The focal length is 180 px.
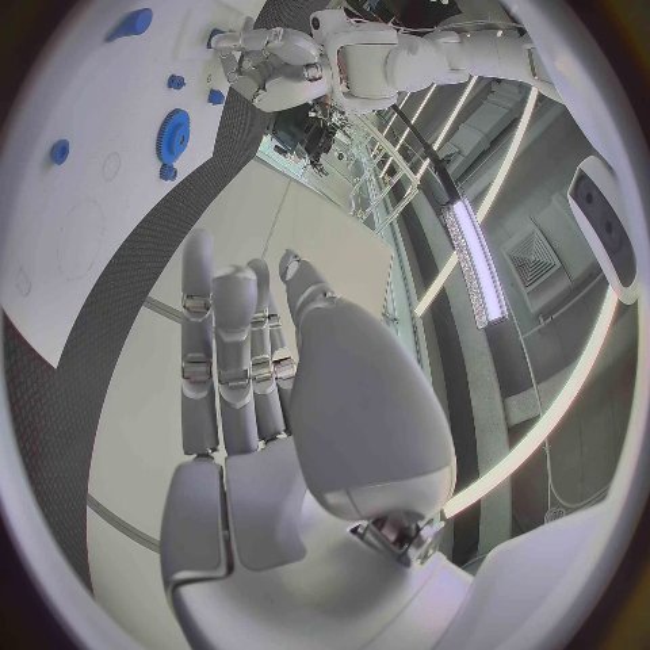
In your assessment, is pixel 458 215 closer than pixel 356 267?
Yes

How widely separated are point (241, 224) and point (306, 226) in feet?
1.47

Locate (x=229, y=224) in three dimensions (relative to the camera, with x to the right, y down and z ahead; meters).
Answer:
(-0.596, -0.544, 1.076)

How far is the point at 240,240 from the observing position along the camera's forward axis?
3.610 feet

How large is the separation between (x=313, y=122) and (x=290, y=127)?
0.23 metres

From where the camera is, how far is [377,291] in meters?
1.33

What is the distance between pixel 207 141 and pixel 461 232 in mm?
732

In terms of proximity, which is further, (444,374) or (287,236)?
(444,374)

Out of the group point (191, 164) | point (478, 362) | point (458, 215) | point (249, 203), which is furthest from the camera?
point (478, 362)

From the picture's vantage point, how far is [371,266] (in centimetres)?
130.9

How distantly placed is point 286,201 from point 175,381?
3.715 ft

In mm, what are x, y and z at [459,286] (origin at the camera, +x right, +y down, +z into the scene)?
(1687, -371, 1785)

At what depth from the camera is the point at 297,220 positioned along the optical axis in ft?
3.90

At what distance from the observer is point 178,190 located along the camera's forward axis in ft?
0.74

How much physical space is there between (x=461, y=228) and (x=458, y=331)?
1.76 metres

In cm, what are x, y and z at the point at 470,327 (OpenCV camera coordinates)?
(167.4, 1.6, 160.5)

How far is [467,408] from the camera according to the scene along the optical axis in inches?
58.62

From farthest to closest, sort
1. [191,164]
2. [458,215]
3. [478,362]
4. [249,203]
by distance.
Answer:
[478,362] → [249,203] → [458,215] → [191,164]

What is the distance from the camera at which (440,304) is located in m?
2.09

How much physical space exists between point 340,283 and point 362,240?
0.33 meters

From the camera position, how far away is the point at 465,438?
4.701 feet

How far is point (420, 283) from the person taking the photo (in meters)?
2.39

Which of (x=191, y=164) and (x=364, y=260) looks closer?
(x=191, y=164)
